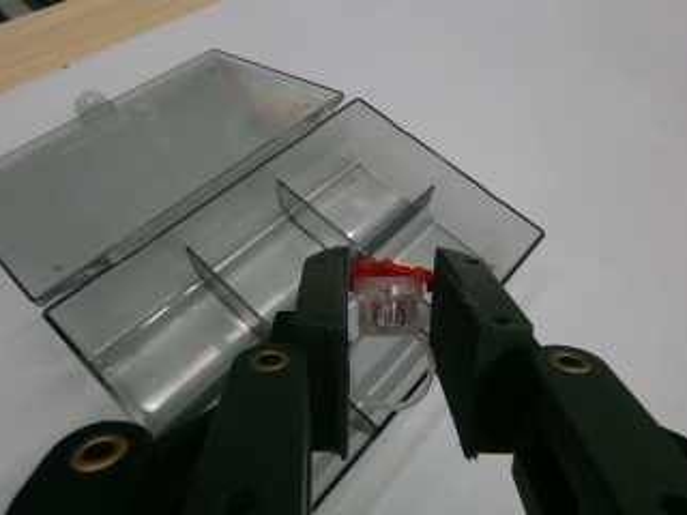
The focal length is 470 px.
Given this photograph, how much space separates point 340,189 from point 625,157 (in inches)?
8.11

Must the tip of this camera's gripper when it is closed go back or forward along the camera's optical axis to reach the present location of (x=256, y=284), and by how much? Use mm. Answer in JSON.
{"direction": "forward", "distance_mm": 126}

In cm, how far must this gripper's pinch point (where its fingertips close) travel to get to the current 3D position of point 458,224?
15.7

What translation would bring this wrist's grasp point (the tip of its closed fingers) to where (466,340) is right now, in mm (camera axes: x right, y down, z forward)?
(10, 7, -33)

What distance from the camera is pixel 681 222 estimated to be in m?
0.297

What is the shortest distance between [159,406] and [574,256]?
0.778ft

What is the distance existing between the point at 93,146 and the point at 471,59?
271 millimetres

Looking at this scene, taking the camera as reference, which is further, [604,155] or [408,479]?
[604,155]

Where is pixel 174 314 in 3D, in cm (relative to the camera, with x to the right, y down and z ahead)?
(-8.1, 2.7, 22.6)

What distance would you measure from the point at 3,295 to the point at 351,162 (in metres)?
0.194

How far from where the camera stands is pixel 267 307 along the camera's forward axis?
0.766 feet

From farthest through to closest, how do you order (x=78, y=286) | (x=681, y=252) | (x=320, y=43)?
(x=320, y=43)
(x=681, y=252)
(x=78, y=286)

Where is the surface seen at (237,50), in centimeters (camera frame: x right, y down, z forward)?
(-7.5, -14.6, 32.9)

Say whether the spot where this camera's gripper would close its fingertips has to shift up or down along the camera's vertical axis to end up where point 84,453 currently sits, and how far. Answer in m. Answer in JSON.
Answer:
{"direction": "down", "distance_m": 0.017}

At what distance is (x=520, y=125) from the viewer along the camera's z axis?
0.325m

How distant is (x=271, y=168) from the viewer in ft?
0.776

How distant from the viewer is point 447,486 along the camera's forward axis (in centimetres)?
20.4

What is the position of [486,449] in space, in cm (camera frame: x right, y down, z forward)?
(2.4, 3.3, 7.9)

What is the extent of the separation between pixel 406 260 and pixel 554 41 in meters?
0.259

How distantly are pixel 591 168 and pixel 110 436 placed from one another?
13.04 inches

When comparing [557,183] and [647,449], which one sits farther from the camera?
[557,183]

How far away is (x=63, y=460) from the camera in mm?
55

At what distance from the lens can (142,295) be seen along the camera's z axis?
22.0 centimetres

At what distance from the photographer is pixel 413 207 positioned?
0.251 m

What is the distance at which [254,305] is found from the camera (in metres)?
0.233

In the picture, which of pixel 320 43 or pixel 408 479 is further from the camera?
pixel 320 43

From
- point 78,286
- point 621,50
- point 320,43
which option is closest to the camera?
point 78,286
